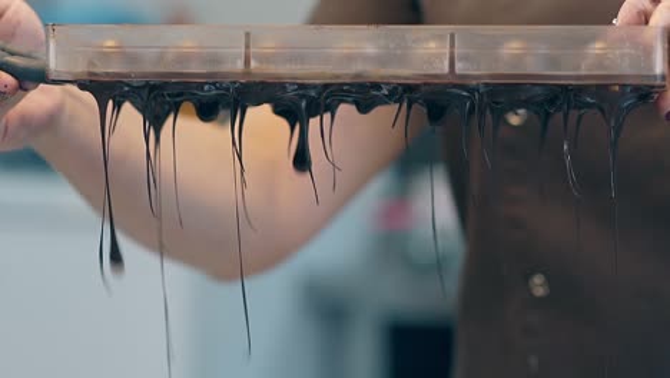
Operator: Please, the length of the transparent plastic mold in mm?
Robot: around 266 mm
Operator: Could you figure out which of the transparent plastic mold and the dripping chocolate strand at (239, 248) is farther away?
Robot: the dripping chocolate strand
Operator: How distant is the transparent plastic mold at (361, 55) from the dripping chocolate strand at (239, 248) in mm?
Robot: around 192 mm
